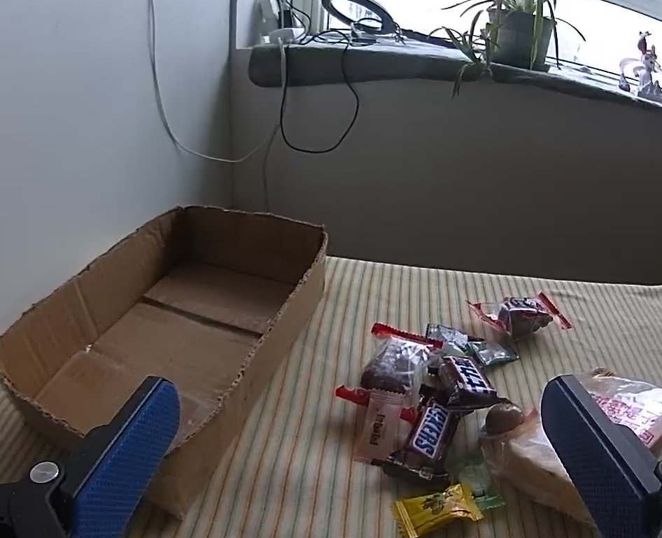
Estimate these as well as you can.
Question: The spot at 437,453 is it farther from camera than the spot at 294,280?
Answer: no

Question: For this image, is the camera closer to the spot at 68,266 or not, when compared with the spot at 313,5?
Answer: yes

Question: Determine whether the spot at 103,213 is positioned at a distance of less than 90 centimeters from the camera.
Answer: yes

Question: I want to know how far the spot at 467,333 is from the camera. [cm]
Answer: 35.7

Question: how far apart the spot at 294,280 and the spot at 437,453
[cm]
Answer: 21.8

Question: What's the camera depth reading for the spot at 0,291 in cm?
Answer: 28.8

Question: Straight-line distance, the spot at 68,266 to the spot at 0,291 in cm?
Answer: 10.2

